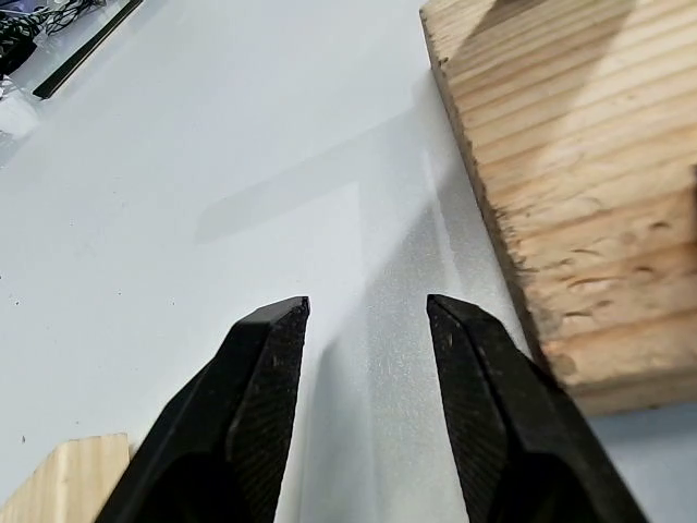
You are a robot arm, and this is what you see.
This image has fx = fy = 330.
Of pixel <362, 144> and pixel <353, 315>, the camera is closer to pixel <353, 315>.
Of pixel <379, 149> and pixel <280, 144>, the camera is closer to pixel <379, 149>.
Of pixel <342, 122> and pixel <131, 435>, the camera is closer to pixel <131, 435>.
From the viewpoint of this photo, pixel <386, 266> is 12.5cm away.
